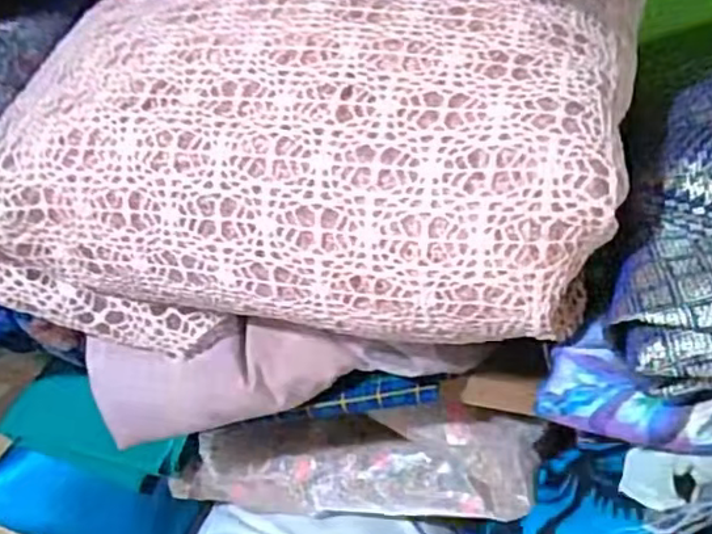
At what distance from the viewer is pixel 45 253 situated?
0.36 m

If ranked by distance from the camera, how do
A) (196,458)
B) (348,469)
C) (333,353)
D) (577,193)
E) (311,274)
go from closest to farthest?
(577,193)
(311,274)
(333,353)
(348,469)
(196,458)

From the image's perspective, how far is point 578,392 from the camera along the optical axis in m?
0.29

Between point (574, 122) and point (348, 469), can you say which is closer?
point (574, 122)

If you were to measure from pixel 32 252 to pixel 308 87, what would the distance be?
0.15 meters

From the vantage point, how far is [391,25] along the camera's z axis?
0.32 m

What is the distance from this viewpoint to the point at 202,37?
0.34 meters

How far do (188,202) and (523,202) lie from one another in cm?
13.6

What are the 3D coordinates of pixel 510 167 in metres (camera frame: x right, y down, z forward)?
(0.056, -0.036, 0.273)

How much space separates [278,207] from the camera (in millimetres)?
300

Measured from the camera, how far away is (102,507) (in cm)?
51.4

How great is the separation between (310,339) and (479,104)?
0.481 ft

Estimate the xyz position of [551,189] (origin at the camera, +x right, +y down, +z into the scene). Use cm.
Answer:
(6.9, -2.7, 26.7)

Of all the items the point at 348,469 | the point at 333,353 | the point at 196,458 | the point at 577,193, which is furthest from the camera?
the point at 196,458

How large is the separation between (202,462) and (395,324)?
24.2 cm

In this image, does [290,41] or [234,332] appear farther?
[234,332]

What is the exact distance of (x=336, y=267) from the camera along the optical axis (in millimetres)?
299

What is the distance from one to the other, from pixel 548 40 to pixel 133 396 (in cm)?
26.3

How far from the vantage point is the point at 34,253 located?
14.02 inches

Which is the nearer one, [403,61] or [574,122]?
[574,122]

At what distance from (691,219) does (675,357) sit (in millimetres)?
74

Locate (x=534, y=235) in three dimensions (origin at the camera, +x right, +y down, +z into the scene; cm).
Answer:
(6.4, -1.1, 27.0)

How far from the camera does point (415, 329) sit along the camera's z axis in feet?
1.01
